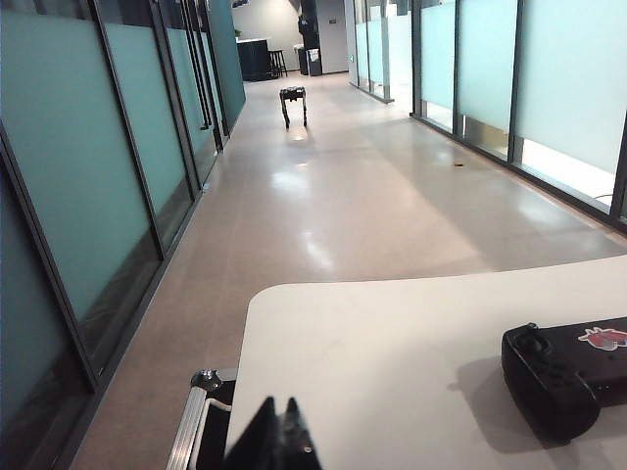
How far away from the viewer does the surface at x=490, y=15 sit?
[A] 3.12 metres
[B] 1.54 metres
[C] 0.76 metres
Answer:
[A] 3.12 metres
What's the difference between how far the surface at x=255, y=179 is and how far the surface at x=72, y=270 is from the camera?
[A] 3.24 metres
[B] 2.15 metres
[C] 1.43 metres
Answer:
[B] 2.15 metres
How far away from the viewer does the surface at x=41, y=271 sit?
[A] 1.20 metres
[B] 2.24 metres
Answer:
[A] 1.20 metres
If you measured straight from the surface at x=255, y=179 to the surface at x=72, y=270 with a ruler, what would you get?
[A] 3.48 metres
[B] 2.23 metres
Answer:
[B] 2.23 metres
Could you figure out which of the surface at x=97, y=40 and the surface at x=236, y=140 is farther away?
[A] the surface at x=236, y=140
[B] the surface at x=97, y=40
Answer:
[A] the surface at x=236, y=140
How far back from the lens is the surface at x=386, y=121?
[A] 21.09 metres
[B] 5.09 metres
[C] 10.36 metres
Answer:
[B] 5.09 metres
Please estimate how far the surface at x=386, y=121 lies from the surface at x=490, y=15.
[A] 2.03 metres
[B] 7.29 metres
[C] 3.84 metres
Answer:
[A] 2.03 metres
